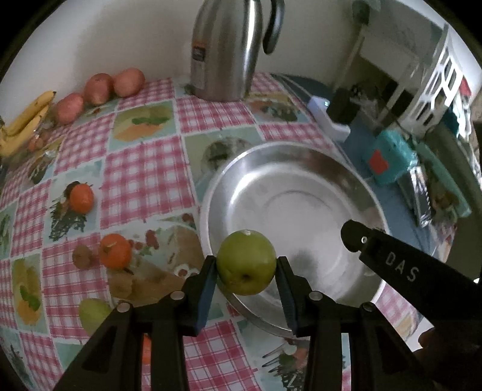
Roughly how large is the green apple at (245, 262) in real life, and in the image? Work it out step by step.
True size ≈ 3.6 cm
Edges: (216, 262), (276, 262)
Apparent size = 276 − 216 = 60 px
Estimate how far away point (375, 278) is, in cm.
16.8
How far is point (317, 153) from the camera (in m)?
0.23
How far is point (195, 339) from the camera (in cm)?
14.1
